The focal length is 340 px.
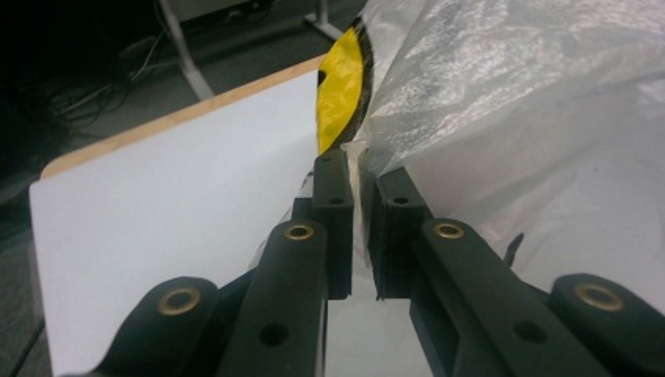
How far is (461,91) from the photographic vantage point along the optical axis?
12.4 centimetres

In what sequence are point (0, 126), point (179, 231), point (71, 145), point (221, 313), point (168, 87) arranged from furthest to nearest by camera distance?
point (168, 87) → point (71, 145) → point (0, 126) → point (179, 231) → point (221, 313)

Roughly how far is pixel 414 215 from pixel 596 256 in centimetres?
28.3

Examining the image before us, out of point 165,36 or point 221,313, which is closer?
point 221,313

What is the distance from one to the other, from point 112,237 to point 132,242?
0.066 feet

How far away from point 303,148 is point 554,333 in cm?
32.0

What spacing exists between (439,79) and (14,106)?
5.217 feet

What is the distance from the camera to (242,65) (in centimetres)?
173.1

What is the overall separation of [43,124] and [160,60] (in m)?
0.66

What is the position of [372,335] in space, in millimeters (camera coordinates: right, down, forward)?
(27, 101, 234)

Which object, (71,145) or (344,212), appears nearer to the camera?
(344,212)

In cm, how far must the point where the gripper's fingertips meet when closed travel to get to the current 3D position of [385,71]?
4.7

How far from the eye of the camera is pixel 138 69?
5.488ft

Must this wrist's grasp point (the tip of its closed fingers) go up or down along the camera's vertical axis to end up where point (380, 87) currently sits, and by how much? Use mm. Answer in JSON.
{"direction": "up", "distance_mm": 33}

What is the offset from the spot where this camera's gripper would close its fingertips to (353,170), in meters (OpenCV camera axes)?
(0.002, -0.001, 0.004)

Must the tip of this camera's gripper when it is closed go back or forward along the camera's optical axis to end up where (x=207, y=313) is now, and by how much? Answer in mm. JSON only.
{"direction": "back", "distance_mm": 51}

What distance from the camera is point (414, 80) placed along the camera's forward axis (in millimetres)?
122

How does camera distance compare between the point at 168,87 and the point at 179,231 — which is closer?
the point at 179,231

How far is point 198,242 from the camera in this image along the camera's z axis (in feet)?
0.94

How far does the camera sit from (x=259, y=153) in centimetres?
35.3

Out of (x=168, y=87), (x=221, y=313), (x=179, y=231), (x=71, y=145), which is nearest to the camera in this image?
(x=221, y=313)

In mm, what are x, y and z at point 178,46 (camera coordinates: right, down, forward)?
(-702, -645, 1535)

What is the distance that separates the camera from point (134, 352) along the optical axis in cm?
4.9

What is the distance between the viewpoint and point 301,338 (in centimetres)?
5.1

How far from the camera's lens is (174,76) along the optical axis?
167.8 centimetres

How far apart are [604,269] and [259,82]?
0.42 m

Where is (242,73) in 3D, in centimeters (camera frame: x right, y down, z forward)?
(-44.9, -57.4, 168.8)
